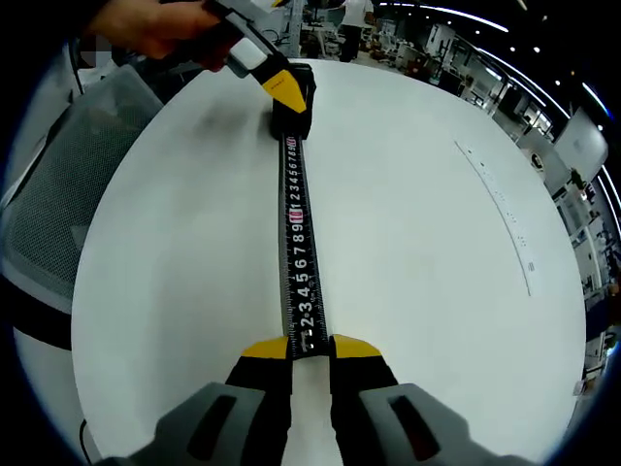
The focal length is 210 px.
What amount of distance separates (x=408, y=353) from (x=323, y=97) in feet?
1.227

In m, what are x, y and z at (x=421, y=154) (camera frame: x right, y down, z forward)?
(0.149, -0.119, 0.242)

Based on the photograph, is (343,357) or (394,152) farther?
(394,152)

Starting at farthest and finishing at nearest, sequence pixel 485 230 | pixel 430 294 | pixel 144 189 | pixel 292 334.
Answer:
1. pixel 485 230
2. pixel 144 189
3. pixel 430 294
4. pixel 292 334

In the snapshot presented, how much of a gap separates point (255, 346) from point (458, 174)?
1.048 feet

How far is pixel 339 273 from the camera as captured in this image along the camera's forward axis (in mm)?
152

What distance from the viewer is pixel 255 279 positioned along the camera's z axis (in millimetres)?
143

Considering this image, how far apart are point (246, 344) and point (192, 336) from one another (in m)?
0.042

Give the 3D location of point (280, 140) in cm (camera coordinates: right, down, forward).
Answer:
(-3.8, -11.1, 20.9)

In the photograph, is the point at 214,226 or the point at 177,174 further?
the point at 177,174

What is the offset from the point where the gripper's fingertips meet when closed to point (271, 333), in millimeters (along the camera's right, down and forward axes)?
(-33, 1, 1)

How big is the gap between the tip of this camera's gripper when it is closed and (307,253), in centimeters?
5.6

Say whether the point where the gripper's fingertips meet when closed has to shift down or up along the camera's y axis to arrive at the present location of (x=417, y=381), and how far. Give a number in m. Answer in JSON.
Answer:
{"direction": "down", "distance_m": 0.047}

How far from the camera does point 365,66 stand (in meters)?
0.477

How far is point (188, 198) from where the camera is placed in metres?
0.170

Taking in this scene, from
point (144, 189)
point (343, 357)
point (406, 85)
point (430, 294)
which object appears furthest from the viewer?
point (406, 85)

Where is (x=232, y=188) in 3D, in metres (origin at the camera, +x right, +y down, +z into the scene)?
(-0.078, -0.048, 0.179)

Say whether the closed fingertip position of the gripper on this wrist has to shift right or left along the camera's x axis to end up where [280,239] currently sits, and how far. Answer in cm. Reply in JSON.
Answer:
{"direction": "left", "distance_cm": 2.9}

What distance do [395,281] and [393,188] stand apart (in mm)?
100

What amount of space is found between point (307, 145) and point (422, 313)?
20.7cm

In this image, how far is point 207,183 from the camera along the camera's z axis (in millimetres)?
179

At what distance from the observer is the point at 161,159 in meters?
0.194

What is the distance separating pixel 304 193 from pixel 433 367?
0.598 ft

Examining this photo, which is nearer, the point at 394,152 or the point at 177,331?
the point at 177,331

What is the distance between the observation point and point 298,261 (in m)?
0.138

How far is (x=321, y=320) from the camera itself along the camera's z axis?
11.7 centimetres

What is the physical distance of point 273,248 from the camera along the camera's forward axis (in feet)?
0.511
